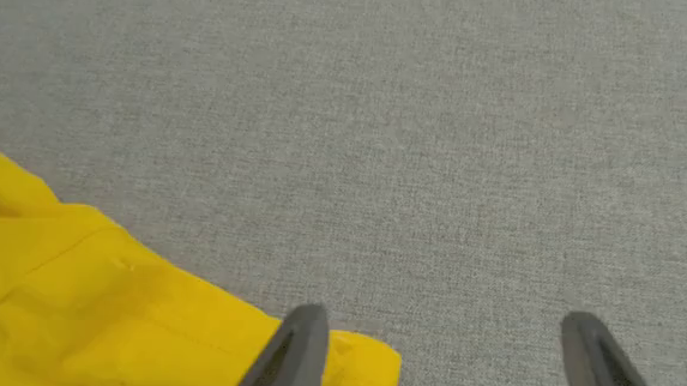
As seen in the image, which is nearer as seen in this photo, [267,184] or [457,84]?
[267,184]

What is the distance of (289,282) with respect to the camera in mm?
198

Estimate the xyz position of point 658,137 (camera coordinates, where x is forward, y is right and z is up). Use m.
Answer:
(0.218, 0.121, 0.022)

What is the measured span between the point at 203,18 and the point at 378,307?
17.2 centimetres

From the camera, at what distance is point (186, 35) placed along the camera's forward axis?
284 millimetres

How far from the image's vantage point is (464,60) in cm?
25.7

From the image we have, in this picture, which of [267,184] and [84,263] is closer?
[84,263]

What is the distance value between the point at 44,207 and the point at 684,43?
26.5 cm

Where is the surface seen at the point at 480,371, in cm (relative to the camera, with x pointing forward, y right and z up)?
(17.0, 4.1, -5.3)

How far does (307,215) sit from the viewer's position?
0.213 meters

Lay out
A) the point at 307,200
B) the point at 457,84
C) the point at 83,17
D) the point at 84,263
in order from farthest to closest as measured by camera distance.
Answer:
the point at 83,17 → the point at 457,84 → the point at 307,200 → the point at 84,263

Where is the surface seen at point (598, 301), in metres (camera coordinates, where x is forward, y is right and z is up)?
(0.178, 0.081, -0.034)

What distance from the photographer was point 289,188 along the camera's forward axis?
22.2cm

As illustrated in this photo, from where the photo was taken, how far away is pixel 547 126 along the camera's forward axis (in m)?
0.227

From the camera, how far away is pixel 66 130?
0.253m

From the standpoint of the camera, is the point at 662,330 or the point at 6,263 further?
the point at 6,263

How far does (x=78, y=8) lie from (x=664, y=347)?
294 mm

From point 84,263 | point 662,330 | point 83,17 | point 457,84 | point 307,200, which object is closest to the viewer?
point 662,330

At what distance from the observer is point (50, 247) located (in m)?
0.200

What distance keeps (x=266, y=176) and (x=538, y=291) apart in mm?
107

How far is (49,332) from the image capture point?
0.607ft

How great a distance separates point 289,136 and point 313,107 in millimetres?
17
